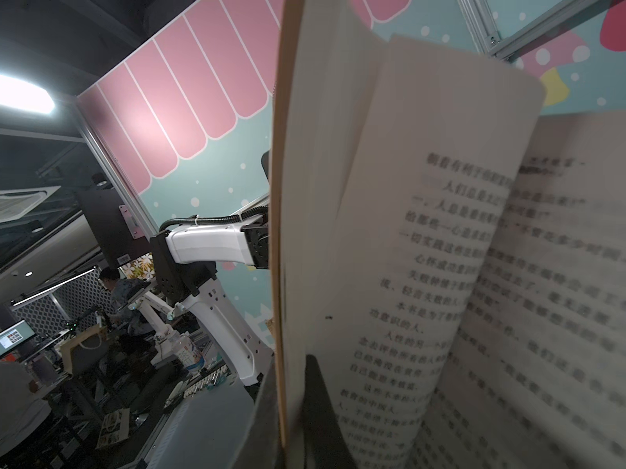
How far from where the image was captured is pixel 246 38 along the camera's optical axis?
0.677 m

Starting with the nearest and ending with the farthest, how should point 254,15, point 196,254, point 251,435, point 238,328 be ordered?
point 251,435 < point 196,254 < point 238,328 < point 254,15

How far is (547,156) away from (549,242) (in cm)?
2.8

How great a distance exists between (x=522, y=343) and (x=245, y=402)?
748mm

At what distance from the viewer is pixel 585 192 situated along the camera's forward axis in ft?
0.286

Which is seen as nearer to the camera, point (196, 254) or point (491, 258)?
point (491, 258)

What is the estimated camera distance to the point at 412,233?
0.309 feet

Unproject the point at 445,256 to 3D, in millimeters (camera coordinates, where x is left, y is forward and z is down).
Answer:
(-46, 95, 7)

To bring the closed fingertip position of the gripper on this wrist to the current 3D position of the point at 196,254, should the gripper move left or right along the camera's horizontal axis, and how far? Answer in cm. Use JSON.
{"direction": "left", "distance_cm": 18.0}

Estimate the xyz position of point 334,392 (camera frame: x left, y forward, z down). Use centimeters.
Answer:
(-0.8, 10.2, 5.6)

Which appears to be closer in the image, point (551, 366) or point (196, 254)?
point (551, 366)

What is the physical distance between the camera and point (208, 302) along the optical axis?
462mm

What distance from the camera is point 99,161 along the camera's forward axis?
0.724 metres

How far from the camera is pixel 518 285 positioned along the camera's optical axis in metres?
0.098

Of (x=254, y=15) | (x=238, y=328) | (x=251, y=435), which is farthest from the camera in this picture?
(x=254, y=15)

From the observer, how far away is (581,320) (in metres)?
0.086

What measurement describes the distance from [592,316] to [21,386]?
302.5 centimetres

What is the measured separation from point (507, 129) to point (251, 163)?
715 millimetres

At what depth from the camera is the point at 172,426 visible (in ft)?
2.516

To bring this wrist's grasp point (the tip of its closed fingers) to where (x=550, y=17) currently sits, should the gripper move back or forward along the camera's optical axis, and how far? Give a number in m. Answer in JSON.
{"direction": "forward", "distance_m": 0.405}

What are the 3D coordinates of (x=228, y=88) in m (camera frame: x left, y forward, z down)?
(0.237, 0.702, -0.379)

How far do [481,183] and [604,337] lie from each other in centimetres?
5.3

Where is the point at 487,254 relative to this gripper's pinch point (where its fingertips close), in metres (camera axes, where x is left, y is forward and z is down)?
(-0.073, 0.010, -0.041)

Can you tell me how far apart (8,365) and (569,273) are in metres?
3.030

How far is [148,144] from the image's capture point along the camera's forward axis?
2.405 feet

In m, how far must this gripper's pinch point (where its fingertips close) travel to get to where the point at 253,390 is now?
0.463
